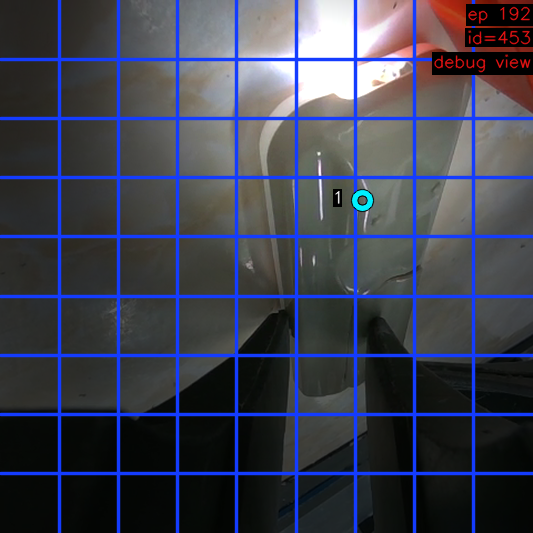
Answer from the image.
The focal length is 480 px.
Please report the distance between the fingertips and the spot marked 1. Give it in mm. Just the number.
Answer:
58
